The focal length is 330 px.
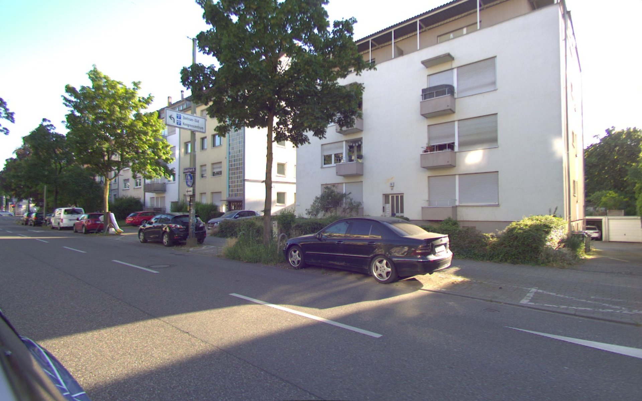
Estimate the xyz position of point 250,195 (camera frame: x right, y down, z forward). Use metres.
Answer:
(-5.69, -0.29, 29.15)

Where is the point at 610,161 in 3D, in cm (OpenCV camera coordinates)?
(4791, -597, 5431)

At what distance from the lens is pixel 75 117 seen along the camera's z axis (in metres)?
21.3

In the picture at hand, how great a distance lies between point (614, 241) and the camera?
101 ft

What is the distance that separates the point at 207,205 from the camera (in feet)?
103

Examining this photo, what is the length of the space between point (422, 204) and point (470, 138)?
422 centimetres

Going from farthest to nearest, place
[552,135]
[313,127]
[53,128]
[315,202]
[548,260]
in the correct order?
[53,128] > [315,202] > [552,135] > [313,127] > [548,260]

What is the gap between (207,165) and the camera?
32846 mm

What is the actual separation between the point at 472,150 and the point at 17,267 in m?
18.2

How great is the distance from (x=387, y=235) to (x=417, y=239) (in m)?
0.70

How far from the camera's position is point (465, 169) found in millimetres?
17303

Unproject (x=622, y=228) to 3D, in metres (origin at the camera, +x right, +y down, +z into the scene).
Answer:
(28.28, 2.57, 30.76)

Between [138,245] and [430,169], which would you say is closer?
[138,245]

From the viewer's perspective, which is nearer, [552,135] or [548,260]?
[548,260]

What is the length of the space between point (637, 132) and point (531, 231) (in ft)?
205

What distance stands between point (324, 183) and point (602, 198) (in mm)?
32503

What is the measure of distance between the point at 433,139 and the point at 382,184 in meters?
3.92

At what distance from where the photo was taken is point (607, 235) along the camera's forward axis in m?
31.4

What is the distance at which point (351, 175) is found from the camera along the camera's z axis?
22079 mm

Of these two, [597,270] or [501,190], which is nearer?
[597,270]

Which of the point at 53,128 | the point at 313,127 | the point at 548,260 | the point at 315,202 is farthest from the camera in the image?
the point at 53,128

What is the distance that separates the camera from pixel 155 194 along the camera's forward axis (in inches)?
1608

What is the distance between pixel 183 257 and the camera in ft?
36.6
